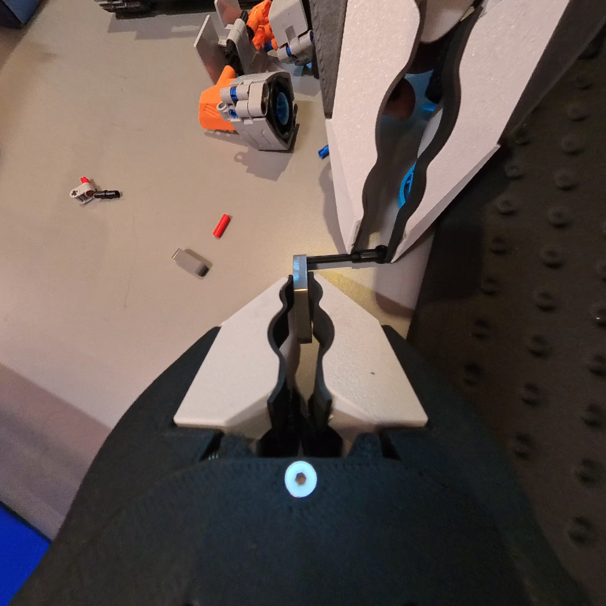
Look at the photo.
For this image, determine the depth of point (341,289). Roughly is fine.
0.15 metres.
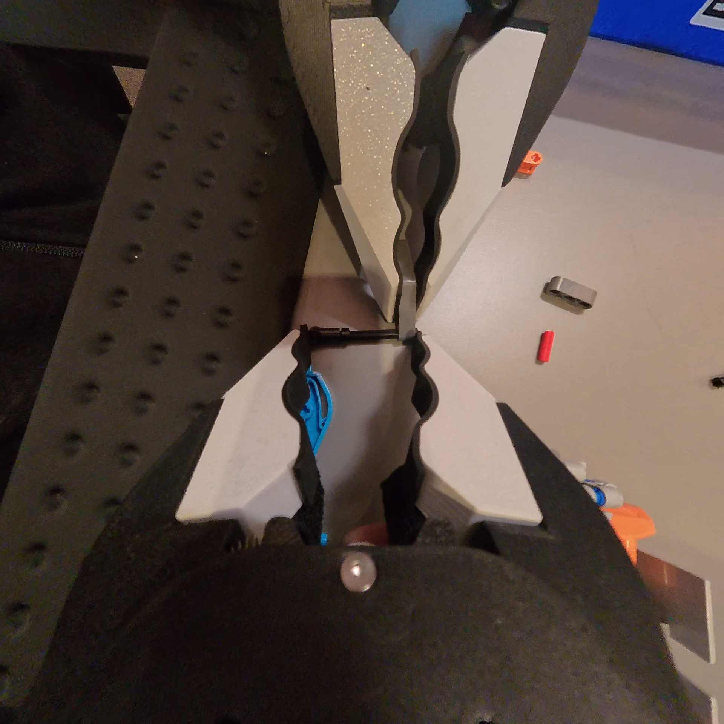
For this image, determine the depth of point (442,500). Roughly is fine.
0.07 metres.
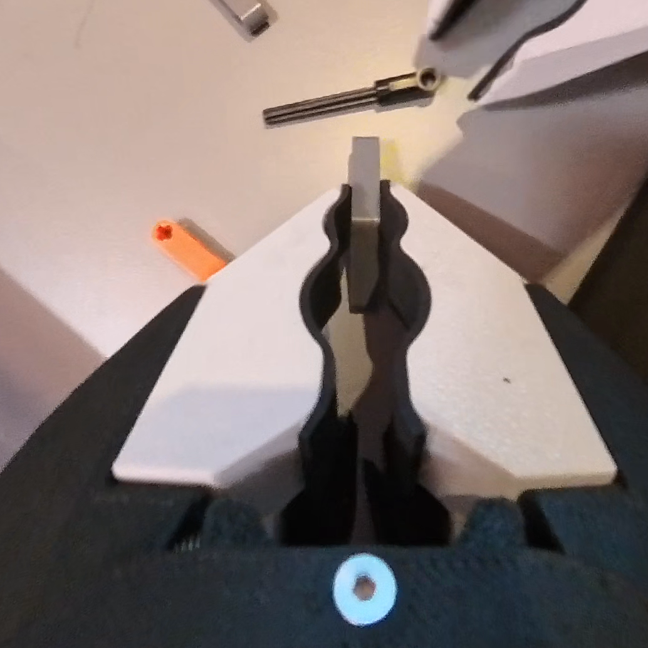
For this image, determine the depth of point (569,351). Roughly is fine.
0.08 metres.
